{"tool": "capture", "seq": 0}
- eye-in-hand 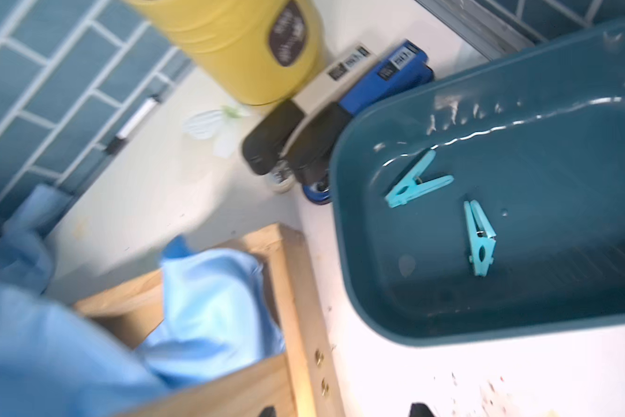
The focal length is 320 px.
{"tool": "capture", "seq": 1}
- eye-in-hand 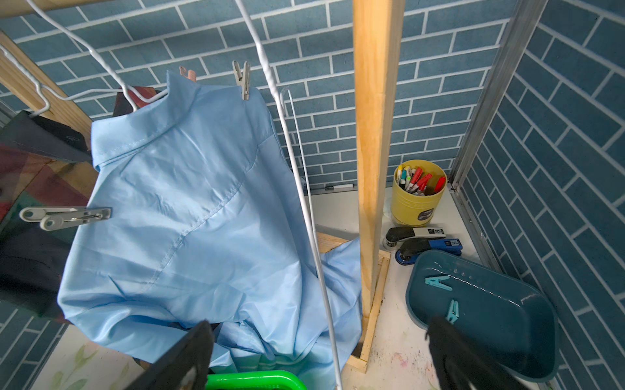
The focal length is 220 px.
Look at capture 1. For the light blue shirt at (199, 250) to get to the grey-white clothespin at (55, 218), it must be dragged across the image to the left.
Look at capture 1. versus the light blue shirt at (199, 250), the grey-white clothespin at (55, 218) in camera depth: closer
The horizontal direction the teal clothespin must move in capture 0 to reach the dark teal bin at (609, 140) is right.
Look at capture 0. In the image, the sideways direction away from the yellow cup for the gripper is right.
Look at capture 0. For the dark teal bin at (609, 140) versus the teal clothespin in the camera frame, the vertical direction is up.
